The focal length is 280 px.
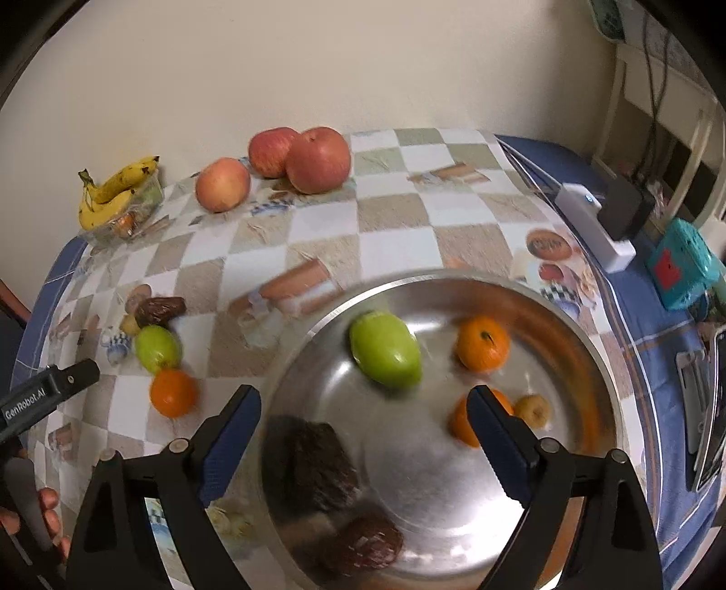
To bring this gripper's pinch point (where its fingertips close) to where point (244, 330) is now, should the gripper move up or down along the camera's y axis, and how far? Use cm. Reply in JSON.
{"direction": "up", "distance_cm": 2.1}

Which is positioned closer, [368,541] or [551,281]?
[368,541]

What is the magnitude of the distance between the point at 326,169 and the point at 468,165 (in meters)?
0.184

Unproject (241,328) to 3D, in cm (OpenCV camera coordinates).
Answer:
(-9.8, 1.4, 21.3)

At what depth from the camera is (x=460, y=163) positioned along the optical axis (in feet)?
1.014

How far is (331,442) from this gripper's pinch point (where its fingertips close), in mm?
45

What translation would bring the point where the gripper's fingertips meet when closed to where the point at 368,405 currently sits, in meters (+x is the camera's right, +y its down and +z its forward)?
(0.003, 0.024, 0.044)

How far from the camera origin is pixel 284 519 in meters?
0.120

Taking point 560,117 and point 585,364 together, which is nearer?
point 585,364

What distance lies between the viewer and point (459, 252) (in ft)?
0.726

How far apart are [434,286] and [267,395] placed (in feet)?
0.417

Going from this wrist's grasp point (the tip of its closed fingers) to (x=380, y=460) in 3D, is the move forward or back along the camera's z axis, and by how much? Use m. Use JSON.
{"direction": "forward", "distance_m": 0.025}

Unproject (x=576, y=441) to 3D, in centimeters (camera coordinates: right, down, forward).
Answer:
(14.6, 8.8, 13.3)

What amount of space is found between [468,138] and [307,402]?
39.5cm

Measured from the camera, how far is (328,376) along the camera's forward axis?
181 mm

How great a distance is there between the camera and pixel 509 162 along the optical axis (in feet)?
0.999

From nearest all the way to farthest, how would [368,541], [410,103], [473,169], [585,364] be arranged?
[368,541], [585,364], [473,169], [410,103]

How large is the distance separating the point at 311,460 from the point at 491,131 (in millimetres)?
512

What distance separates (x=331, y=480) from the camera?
12.6 cm

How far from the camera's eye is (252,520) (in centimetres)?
13.6

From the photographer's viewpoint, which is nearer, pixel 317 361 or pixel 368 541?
pixel 368 541

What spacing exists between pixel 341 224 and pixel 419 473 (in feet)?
0.708

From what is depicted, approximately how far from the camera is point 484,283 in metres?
0.177

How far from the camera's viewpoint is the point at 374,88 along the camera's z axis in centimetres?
31.2

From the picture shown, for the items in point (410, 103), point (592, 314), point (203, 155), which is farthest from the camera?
point (203, 155)

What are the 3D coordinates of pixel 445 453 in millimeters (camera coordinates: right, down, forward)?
(52, 88, 152)

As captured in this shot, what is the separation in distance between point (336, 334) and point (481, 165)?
296 millimetres
